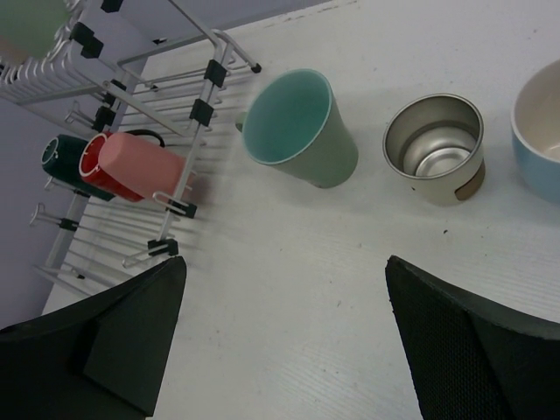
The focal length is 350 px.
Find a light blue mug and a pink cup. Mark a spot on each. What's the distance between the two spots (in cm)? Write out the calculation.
Light blue mug: at (296, 135), depth ≈ 41.5 cm
Pink cup: at (146, 168), depth ≈ 44.2 cm
Gap in the image plane ≈ 19.5 cm
Depth gap = 44.2 − 41.5 = 2.7 cm
Straight-line distance = √(gap in the image plane² + depth gap²) = √(19.5² + 2.7²) = 19.7 cm
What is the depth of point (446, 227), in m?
0.33
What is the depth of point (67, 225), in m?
0.63
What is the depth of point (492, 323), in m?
0.07
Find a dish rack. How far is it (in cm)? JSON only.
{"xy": [88, 80], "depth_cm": 36.4}
